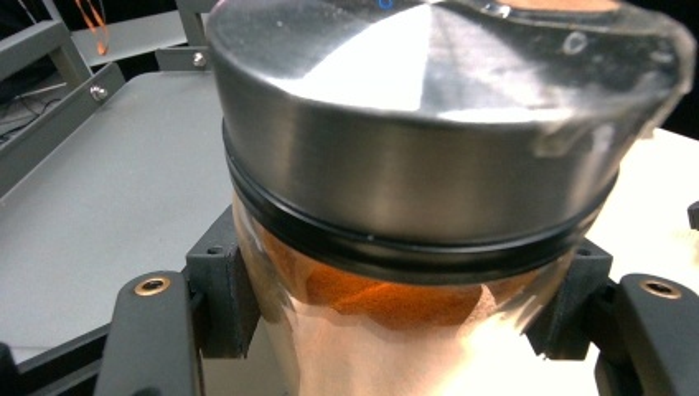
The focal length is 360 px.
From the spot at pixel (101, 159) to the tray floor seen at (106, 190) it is 1.3 inches.
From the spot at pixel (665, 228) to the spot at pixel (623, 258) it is 2.4 inches.
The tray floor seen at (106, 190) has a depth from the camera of 7.4 inches.
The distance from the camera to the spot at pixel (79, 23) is 67.6 inches.
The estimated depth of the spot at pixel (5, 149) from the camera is 7.3 inches.
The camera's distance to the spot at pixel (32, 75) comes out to 71.7 inches.
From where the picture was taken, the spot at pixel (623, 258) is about 11.2 inches away.
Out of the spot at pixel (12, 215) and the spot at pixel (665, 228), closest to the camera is the spot at pixel (12, 215).
